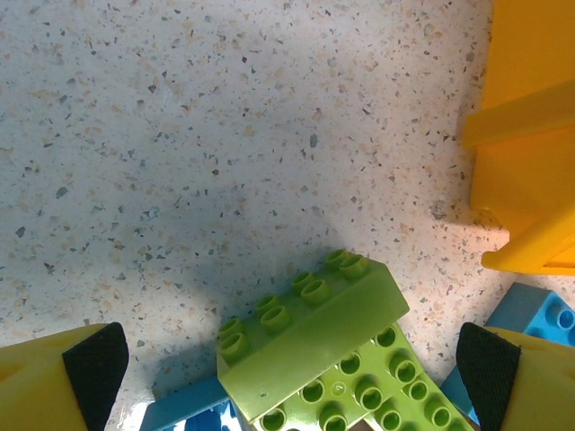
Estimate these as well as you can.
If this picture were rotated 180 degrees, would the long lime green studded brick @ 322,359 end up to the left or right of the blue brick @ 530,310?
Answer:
Right.
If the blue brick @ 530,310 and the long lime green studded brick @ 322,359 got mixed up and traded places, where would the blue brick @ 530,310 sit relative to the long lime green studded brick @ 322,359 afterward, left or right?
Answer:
Left.
